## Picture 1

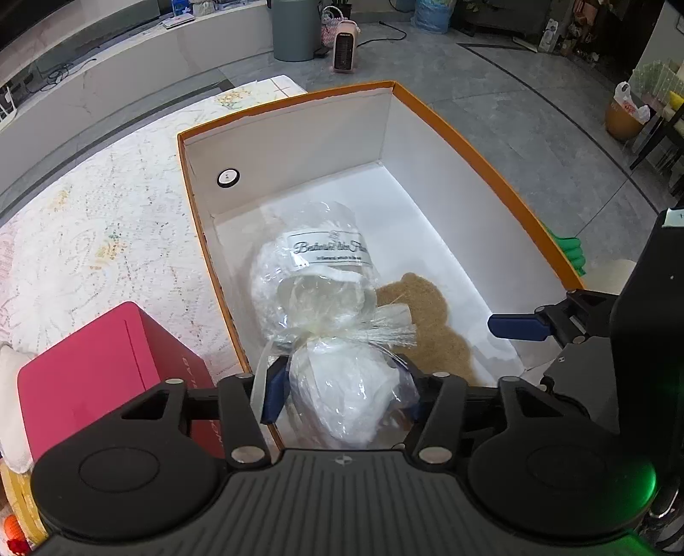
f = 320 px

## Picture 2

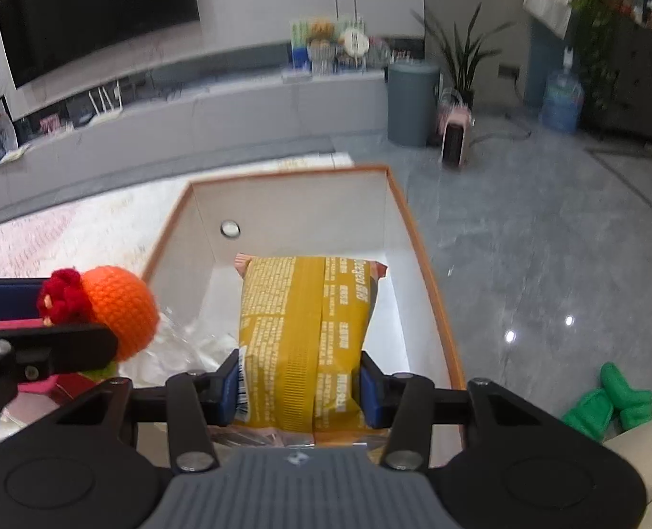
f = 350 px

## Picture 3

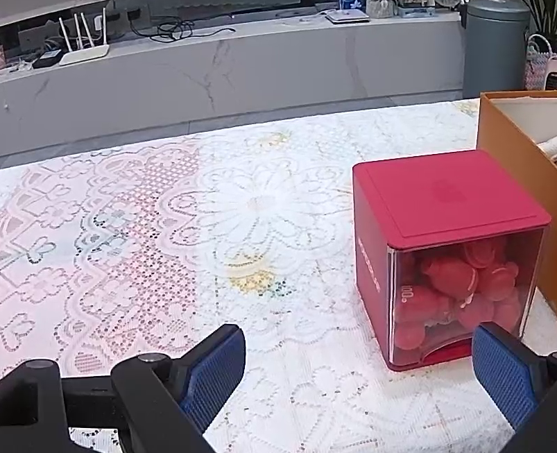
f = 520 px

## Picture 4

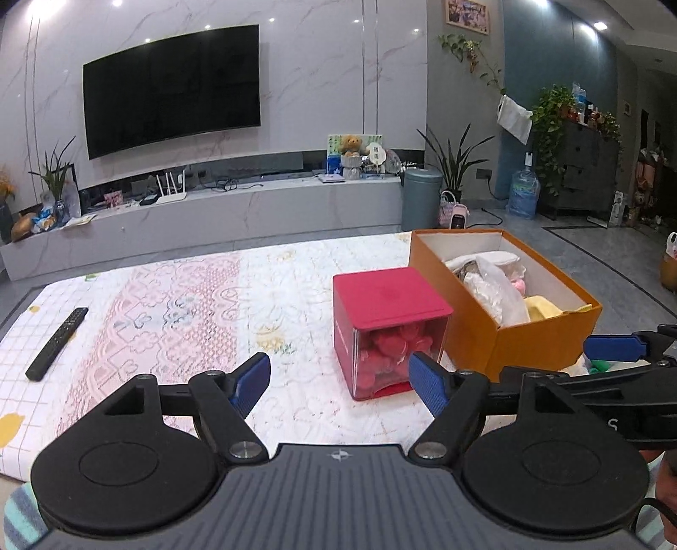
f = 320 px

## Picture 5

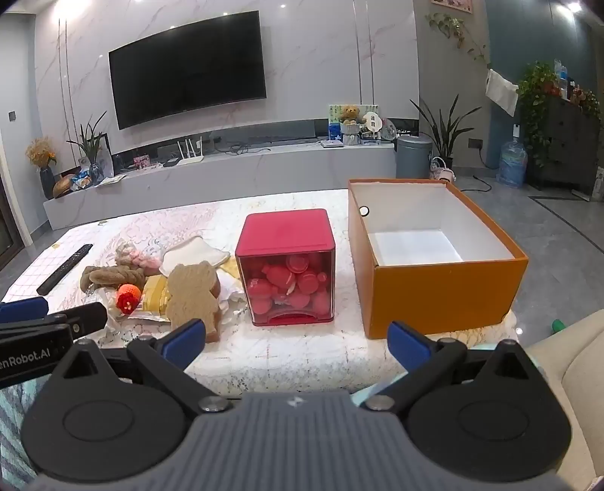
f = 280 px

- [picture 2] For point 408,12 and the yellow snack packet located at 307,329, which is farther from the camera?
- point 408,12
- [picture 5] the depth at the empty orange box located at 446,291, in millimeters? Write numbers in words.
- three hundred millimetres
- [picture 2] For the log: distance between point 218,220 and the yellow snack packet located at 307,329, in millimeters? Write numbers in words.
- two hundred eighty-seven millimetres
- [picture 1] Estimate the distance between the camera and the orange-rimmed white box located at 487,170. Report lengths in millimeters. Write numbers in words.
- two hundred twenty millimetres
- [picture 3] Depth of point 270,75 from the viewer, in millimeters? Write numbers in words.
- one thousand eight hundred thirty-eight millimetres
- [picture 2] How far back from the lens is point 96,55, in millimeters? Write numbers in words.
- one thousand three hundred eighty-nine millimetres
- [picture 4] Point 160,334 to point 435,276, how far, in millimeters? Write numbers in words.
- four hundred fifty-nine millimetres
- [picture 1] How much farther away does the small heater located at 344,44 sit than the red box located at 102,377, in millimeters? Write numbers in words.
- nine hundred thirty-four millimetres
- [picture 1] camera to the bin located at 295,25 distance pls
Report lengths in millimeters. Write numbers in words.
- one thousand seventy-four millimetres
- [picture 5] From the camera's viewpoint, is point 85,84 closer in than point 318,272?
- nope
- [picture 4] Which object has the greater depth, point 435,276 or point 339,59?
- point 339,59
